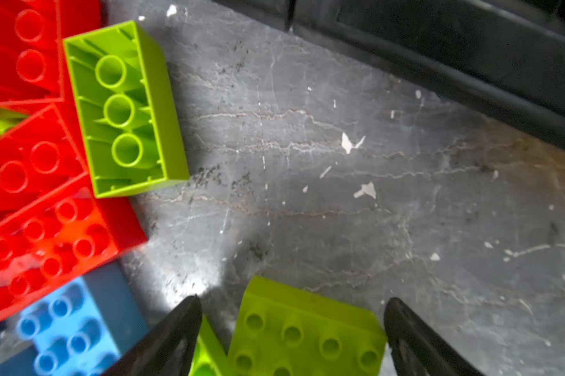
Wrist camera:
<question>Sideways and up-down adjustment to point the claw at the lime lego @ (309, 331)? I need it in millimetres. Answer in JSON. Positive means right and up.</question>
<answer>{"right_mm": 7, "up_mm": -4}</answer>
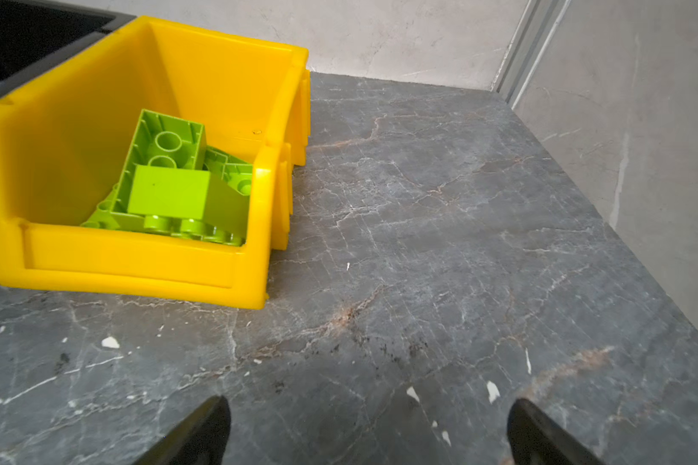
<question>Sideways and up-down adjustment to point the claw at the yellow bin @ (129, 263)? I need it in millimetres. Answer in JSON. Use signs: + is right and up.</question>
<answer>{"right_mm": -113, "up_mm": 20}</answer>
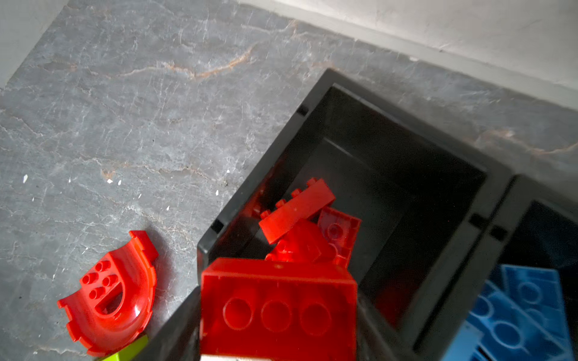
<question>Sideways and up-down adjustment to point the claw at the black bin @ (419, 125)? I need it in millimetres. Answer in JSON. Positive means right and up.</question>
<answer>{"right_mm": 86, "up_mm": 61}</answer>
